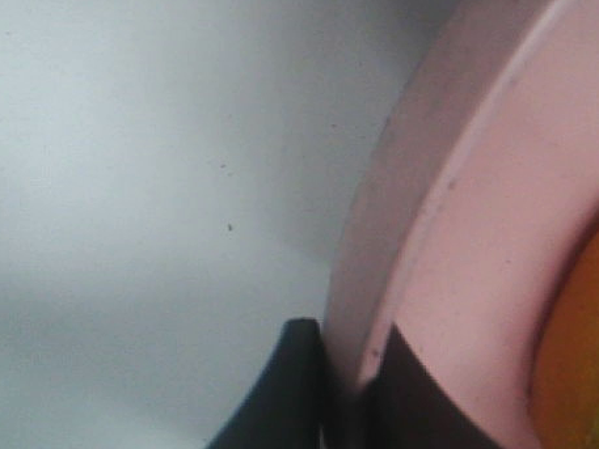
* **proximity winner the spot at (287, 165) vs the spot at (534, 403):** spot at (534, 403)
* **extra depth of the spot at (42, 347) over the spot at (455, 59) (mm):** 107
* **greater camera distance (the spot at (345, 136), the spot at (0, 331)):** spot at (345, 136)
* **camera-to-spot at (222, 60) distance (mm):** 186
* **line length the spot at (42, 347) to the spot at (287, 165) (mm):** 90
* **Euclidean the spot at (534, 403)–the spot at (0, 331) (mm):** 139
